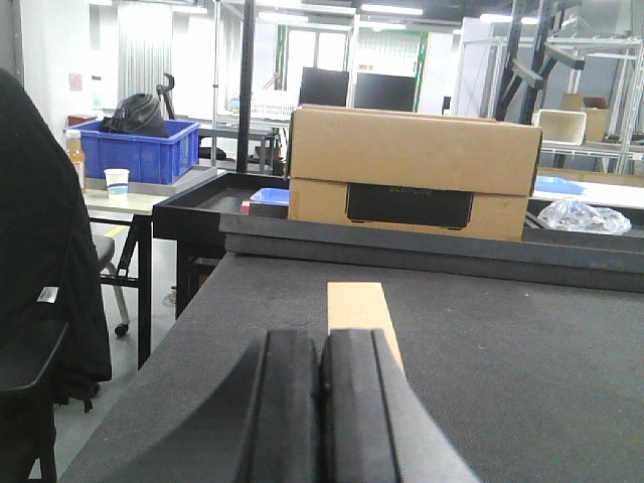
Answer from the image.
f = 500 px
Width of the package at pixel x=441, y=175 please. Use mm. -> roughly 222mm
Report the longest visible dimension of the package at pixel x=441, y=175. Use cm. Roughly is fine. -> roughly 47cm
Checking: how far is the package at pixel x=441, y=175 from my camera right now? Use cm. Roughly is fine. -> roughly 95cm
